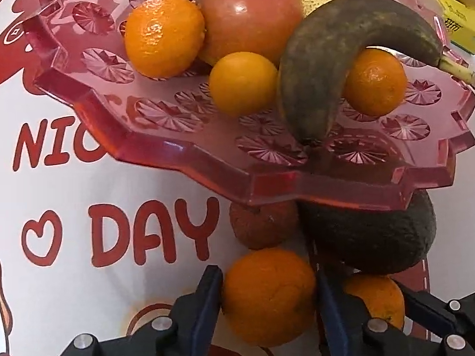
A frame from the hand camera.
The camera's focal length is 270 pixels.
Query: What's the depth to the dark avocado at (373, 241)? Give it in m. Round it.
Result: 0.11 meters from the camera.
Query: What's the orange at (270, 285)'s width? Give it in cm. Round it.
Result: Around 4 centimeters, I'd say.
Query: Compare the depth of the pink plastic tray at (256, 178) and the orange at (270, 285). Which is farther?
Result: the orange
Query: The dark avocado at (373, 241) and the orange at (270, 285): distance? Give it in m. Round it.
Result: Looks like 0.05 meters.
